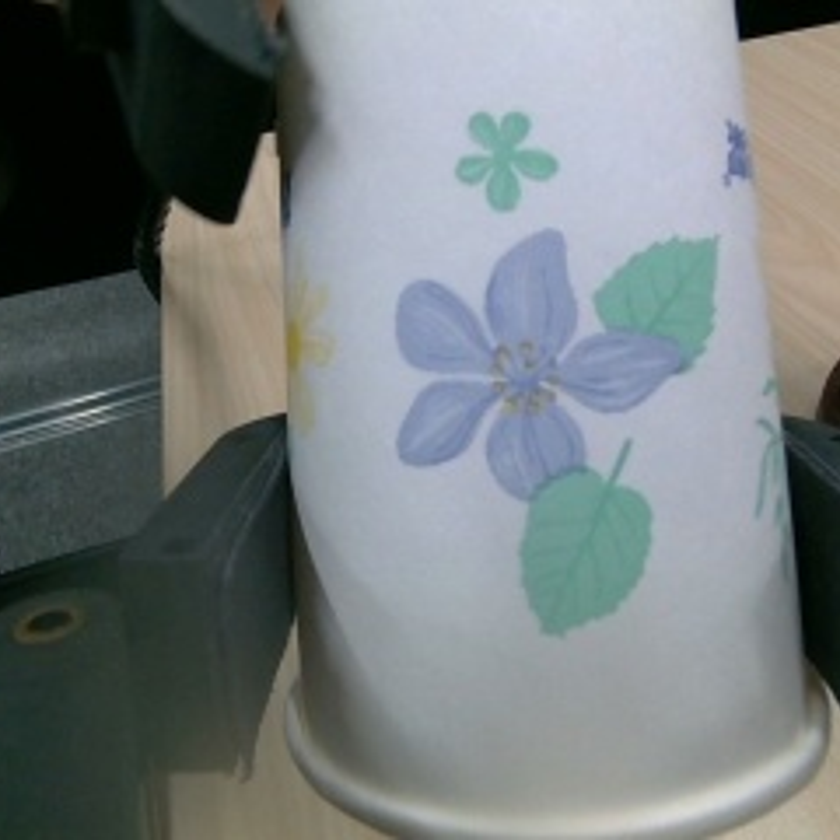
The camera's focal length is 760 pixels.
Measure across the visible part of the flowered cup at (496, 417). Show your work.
True span ≈ 4.4 cm
Opposite edges: (292, 420), (775, 414)
Apparent span = √((775 − 292)² + (420 − 414)²) = 483 px
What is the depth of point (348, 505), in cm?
6.5
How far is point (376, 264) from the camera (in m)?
0.064
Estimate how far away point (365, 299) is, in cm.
6.4
